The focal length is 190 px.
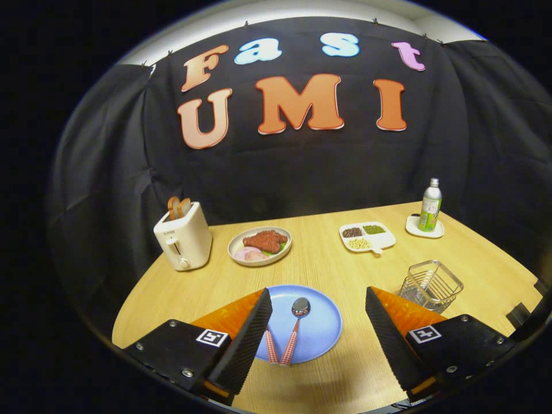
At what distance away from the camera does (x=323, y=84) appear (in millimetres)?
603

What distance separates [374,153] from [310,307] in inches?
28.12

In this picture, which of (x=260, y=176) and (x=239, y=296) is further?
(x=260, y=176)

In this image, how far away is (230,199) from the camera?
87.5 cm

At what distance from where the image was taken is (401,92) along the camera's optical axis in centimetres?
55.1

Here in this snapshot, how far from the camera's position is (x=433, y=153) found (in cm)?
63.0

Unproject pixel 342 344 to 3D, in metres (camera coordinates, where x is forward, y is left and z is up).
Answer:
(0.216, -0.092, -0.260)

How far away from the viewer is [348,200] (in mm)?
794

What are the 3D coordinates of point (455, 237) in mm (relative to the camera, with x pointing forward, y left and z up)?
(380, -547, -105)

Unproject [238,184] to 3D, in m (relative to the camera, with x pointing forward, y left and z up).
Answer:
(0.838, 0.170, 0.117)

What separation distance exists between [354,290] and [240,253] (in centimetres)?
33.7

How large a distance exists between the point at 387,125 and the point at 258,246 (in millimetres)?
754

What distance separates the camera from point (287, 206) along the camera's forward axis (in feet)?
2.77

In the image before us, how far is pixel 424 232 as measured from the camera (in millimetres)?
445

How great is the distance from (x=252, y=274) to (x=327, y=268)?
0.19 m

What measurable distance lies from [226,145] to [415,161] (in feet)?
2.83

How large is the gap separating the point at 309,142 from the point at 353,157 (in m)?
0.20

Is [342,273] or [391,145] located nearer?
[342,273]

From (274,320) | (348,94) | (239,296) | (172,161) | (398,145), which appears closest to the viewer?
(274,320)

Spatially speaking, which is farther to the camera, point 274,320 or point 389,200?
point 389,200

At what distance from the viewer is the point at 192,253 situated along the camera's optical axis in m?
0.48

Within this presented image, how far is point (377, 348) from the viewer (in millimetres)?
182

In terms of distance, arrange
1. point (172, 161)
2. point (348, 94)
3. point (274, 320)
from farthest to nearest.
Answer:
point (172, 161)
point (348, 94)
point (274, 320)
